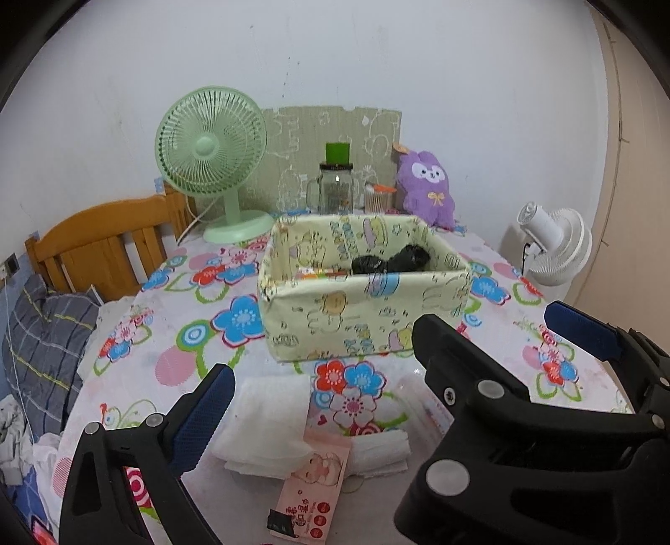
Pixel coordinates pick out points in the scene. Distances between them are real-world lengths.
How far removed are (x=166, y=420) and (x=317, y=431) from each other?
155mm

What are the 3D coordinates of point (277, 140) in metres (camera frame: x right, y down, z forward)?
(-0.153, -0.384, 0.555)

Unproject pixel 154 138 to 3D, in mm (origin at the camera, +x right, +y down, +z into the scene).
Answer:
(-497, -418, 469)

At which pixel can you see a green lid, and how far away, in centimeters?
(338, 154), 48.0 centimeters

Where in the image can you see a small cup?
(379, 197)

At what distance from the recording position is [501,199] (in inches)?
27.85

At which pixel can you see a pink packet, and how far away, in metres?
[314,490], 0.141 metres

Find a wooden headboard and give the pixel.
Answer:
(100,247)

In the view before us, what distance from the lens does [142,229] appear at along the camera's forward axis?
0.583m

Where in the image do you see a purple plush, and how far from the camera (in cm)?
(425, 188), 54.9 cm

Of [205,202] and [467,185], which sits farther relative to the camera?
[467,185]

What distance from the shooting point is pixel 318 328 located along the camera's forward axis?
22.3 centimetres

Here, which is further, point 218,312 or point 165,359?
point 218,312

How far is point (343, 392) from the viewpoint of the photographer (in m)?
0.230

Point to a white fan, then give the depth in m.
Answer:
(552, 243), 0.590 m

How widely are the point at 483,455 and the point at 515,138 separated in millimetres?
942

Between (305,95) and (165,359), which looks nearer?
(165,359)

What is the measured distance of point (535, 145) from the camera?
590 mm

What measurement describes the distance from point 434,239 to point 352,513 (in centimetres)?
28.8

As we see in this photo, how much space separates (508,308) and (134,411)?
499mm

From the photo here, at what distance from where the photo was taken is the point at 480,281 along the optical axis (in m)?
0.385

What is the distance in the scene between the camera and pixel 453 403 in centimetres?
6.1

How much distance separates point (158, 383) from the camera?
21.9 cm
